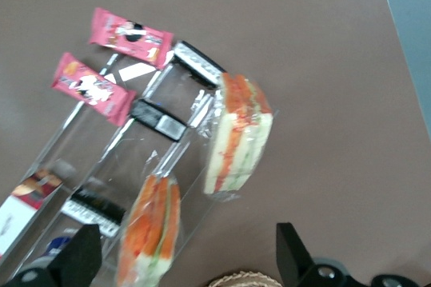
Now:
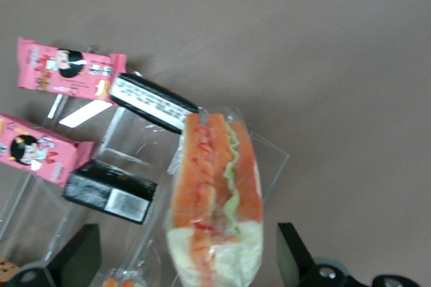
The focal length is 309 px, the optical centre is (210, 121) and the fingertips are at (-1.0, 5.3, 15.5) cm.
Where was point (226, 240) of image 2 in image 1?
[252, 124]
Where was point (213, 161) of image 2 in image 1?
[242, 94]
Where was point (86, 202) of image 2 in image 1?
[144, 121]
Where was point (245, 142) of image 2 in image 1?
[259, 90]
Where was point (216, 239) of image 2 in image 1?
[247, 123]
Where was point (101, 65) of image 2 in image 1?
[156, 37]
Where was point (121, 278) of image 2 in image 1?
[159, 175]
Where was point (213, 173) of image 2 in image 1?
[243, 98]
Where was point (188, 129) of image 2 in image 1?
[224, 79]
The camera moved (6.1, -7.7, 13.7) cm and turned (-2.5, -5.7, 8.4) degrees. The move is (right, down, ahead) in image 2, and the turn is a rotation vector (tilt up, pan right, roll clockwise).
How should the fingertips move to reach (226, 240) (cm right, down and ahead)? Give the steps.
Same point in image 1: (252, 124)
Lens distortion: small
Without the rotation = (252, 124) rotated by (2.5, 5.7, -8.4) degrees = (283, 102)
Disparity in y = 102 − 240 = -138 px
Pixels from centre = 102 − 121 = -19 px
Depth = (focal length × move down − pixels from centre × move ahead) / disparity = (309 × (-7.7) − (-19) × 13.7) / (-138) = (-2379.3 − (-260.3)) / (-138) = -2119 / (-138) = 15.4 cm
Right of the camera = (x − centre x) × depth / focal length = (226 − 210) × 15.4 / 309 = 0.8 cm
Down from the camera = (y − centre y) × depth / focal length = (240 − 121) × 15.4 / 309 = 5.9 cm
From the fingertips = (right, down, depth) − fingertips = (0.8, 5.9, 15.4) − (-1.0, 5.3, 15.5) = (1.8, 0.6, -0.1) cm
Would closing now pinch that exact spot? yes
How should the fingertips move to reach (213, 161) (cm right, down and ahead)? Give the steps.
Same point in image 1: (242, 94)
Lens distortion: small
Without the rotation = (242, 94) rotated by (2.5, 5.7, -8.4) degrees = (268, 73)
Disparity in y = 73 − 161 = -88 px
Pixels from centre = 73 − 121 = -48 px
Depth = (focal length × move down − pixels from centre × move ahead) / disparity = (309 × (-7.7) − (-48) × 13.7) / (-88) = (-2379.3 − (-657.6)) / (-88) = -1721.7 / (-88) = 19.6 cm
Right of the camera = (x − centre x) × depth / focal length = (213 − 210) × 19.6 / 309 = 0.2 cm
Down from the camera = (y − centre y) × depth / focal length = (161 − 121) × 19.6 / 309 = 2.5 cm
From the fingertips = (right, down, depth) − fingertips = (0.2, 2.5, 19.6) − (-1.0, 5.3, 15.5) = (1.2, -2.8, 4.1) cm
Would closing now pinch that exact spot? no
